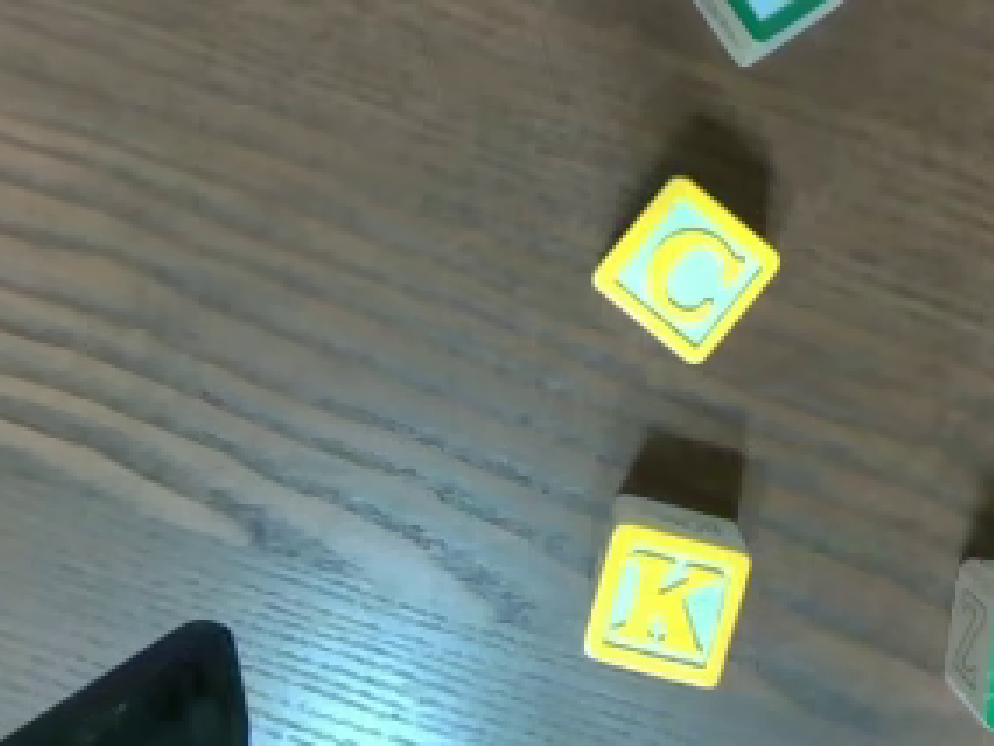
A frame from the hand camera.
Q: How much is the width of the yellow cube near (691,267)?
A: In reality, the yellow cube near (691,267) is 3.0 centimeters wide.
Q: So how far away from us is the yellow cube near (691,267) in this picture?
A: The distance between the lens and the yellow cube near (691,267) is 24.1 centimeters.
